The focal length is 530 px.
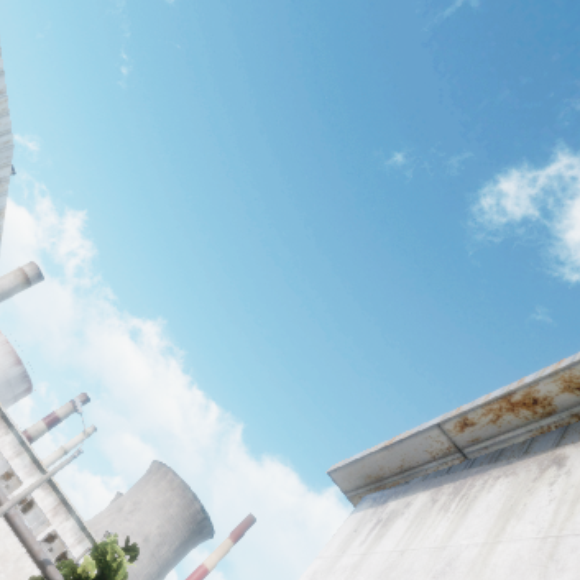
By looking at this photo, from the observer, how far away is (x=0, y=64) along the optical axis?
18075 millimetres

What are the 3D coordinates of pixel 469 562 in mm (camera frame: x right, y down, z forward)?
(1646, 2531, 5142)

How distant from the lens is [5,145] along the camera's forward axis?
21.7 meters

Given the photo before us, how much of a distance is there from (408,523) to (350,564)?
3.08 feet

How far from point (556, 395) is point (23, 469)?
4826 centimetres

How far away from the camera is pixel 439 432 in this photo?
7199mm

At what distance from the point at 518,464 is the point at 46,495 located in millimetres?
47282

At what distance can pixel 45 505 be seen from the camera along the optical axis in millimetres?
43841

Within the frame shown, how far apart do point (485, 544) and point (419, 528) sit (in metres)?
1.34

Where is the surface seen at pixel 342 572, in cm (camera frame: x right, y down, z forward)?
(63, 358, 691)

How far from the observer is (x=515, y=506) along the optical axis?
5394 mm

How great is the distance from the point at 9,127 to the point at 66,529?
35.9 metres

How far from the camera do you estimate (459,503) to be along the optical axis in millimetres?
6267

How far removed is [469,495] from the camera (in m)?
6.27

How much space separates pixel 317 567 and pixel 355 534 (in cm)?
70

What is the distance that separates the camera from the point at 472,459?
23.1ft

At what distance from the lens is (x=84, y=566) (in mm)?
28192

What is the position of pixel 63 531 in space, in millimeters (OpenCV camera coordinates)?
(-19099, 20043, 43598)
